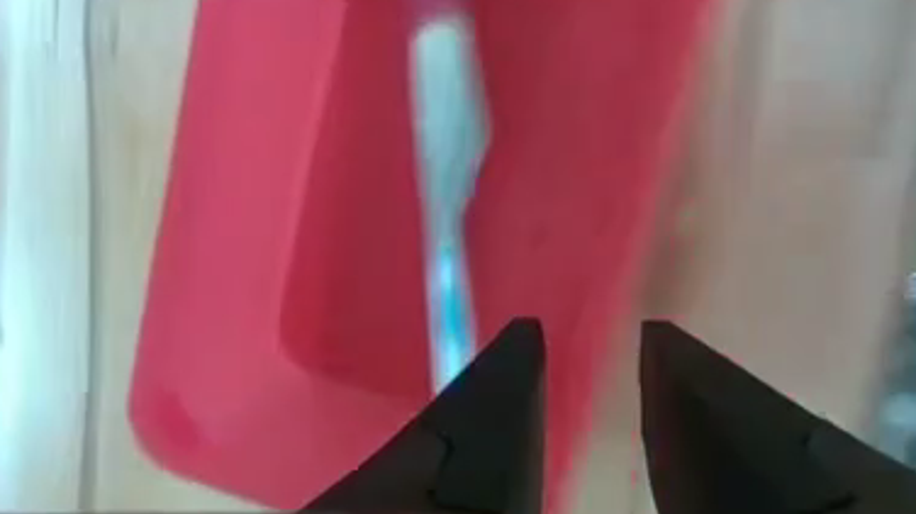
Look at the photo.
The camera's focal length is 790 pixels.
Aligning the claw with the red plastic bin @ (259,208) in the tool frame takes 100 mm to the left and 35 mm down.
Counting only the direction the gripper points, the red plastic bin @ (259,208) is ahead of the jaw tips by 157 mm.
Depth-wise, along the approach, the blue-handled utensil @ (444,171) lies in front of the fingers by 136 mm.
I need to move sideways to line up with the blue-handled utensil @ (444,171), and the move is 34 mm to the left.
